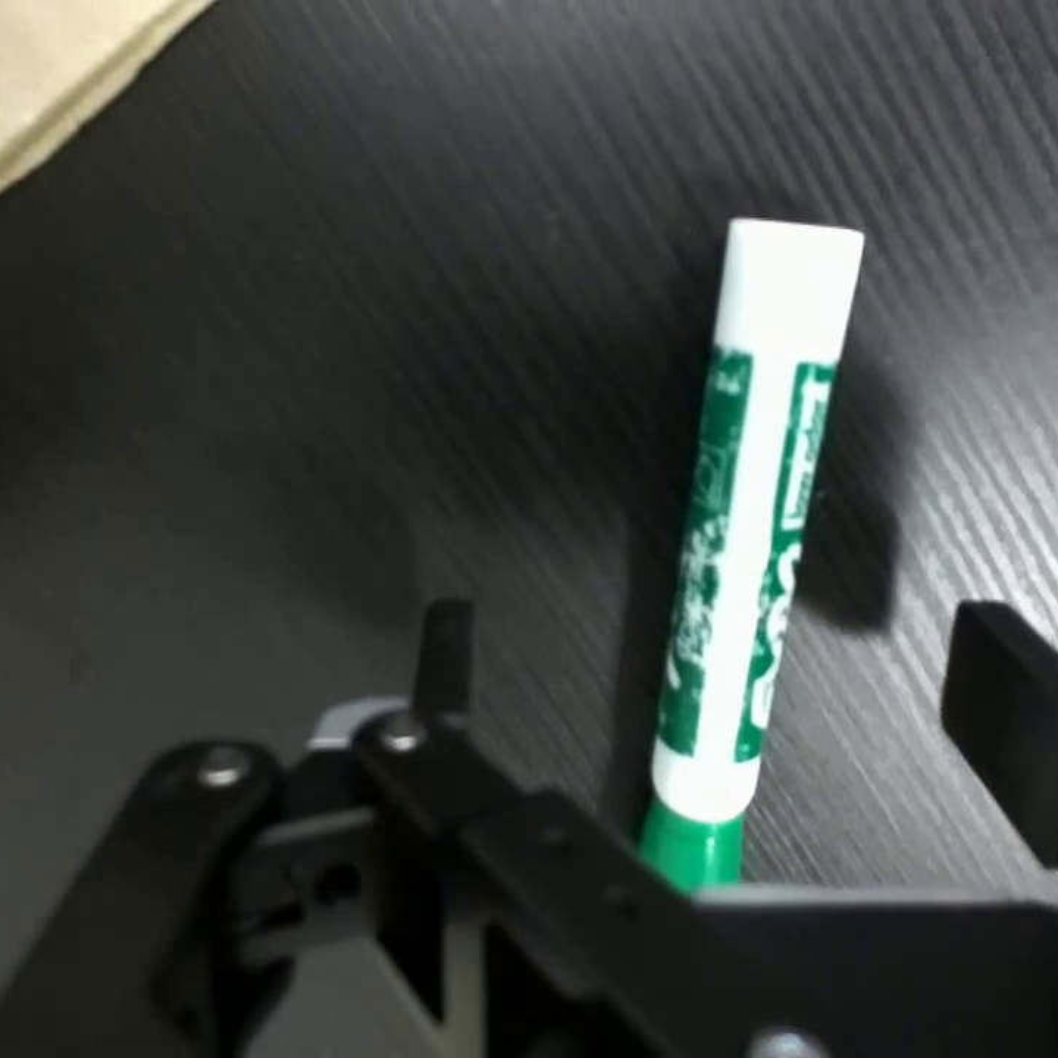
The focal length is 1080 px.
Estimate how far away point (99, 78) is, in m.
0.149
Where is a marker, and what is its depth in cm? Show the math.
Location: (745, 501)
Edges: (685, 545), (795, 565)
Size in pixels = √((795 − 685)² + (565 − 545)²) = 112 px
Real size ≈ 1.6 cm
Depth = focal length × real size / size in pixels = 1080 × 1.6 / 112 = 15.4 cm
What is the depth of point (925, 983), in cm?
8.6
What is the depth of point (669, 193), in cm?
15.6
